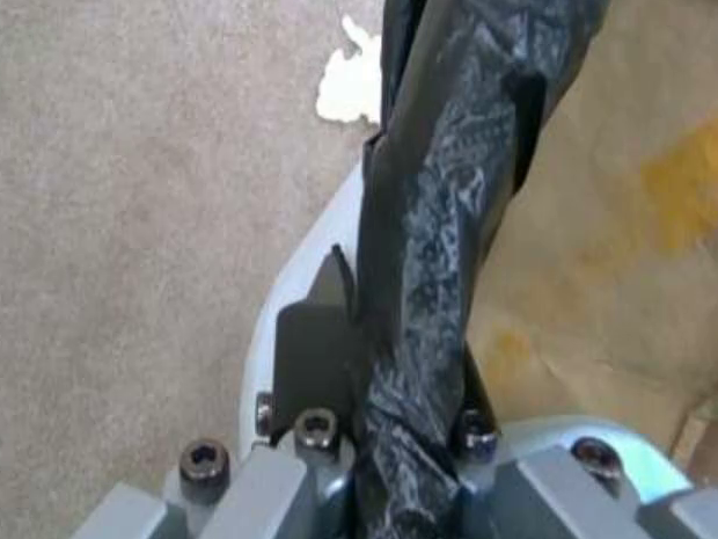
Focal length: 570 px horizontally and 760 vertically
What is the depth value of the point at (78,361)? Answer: The point at (78,361) sits about 40.1 centimeters away.
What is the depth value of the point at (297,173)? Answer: The point at (297,173) sits about 52.8 centimeters away.
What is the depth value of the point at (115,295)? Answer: The point at (115,295) sits about 42.2 centimeters away.
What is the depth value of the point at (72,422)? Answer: The point at (72,422) sits about 39.3 centimeters away.
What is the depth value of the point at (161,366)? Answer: The point at (161,366) sits about 43.5 centimeters away.
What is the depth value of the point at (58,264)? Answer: The point at (58,264) sits about 40.1 centimeters away.
